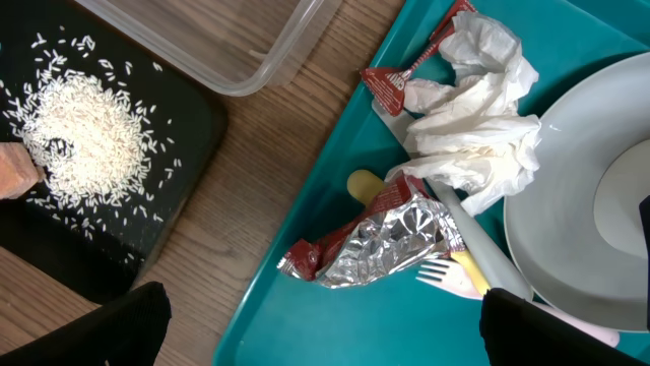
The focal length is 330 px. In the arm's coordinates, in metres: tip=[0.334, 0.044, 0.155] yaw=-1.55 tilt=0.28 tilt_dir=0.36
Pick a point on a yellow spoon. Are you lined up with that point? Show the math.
Yellow spoon: at (363, 185)
Going straight down, the gripper lands at: (345, 189)
Offset right in the picture ≈ 0.013 m
Offset up in the picture ≈ 0.005 m
Picture right, in the arm's axes = (cos(yaw), sin(yaw)) = (cos(-1.55), sin(-1.55)) = (0.021, -1.000)
Picture up, in the arm's axes = (-sin(yaw), cos(yaw)) = (1.000, 0.021)
Move = offset right × picture right + offset up × picture up = 0.013 × (0.021, -1.000) + 0.005 × (1.000, 0.021) = (0.005, -0.013) m
New position = tip + move = (0.334, 0.044) + (0.005, -0.013) = (0.339, 0.031) m
Distance to move = √(0.005² + (-0.013)²) = 0.014 m
Lined up (within 0.02 m)? 0.014 < 0.02, so yes
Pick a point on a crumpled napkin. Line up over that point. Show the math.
Crumpled napkin: at (477, 112)
Going straight down, the gripper lands at: (345, 189)
Offset right in the picture ≈ 0.076 m
Offset up in the picture ≈ 0.056 m
Picture right, in the arm's axes = (cos(yaw), sin(yaw)) = (cos(-1.55), sin(-1.55)) = (0.021, -1.000)
Picture up, in the arm's axes = (-sin(yaw), cos(yaw)) = (1.000, 0.021)
Move = offset right × picture right + offset up × picture up = 0.076 × (0.021, -1.000) + 0.056 × (1.000, 0.021) = (0.058, -0.075) m
New position = tip + move = (0.334, 0.044) + (0.058, -0.075) = (0.392, -0.031) m
Distance to move = √(0.058² + (-0.075)²) = 0.095 m
Lined up before moving (within 0.02 m)? 0.095 ≥ 0.02, so no
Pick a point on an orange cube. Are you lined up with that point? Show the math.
Orange cube: at (15, 167)
Going straight down, the gripper lands at: (345, 189)
Offset right in the picture ≈ -0.258 m
Offset up in the picture ≈ 0.014 m
Picture right, in the arm's axes = (cos(yaw), sin(yaw)) = (cos(-1.55), sin(-1.55)) = (0.021, -1.000)
Picture up, in the arm's axes = (-sin(yaw), cos(yaw)) = (1.000, 0.021)
Move = offset right × picture right + offset up × picture up = -0.258 × (0.021, -1.000) + 0.014 × (1.000, 0.021) = (0.009, 0.258) m
New position = tip + move = (0.334, 0.044) + (0.009, 0.258) = (0.343, 0.302) m
Distance to move = √(0.009² + 0.258²) = 0.258 m
Lined up (within 0.02 m)? 0.258 ≥ 0.02, so no
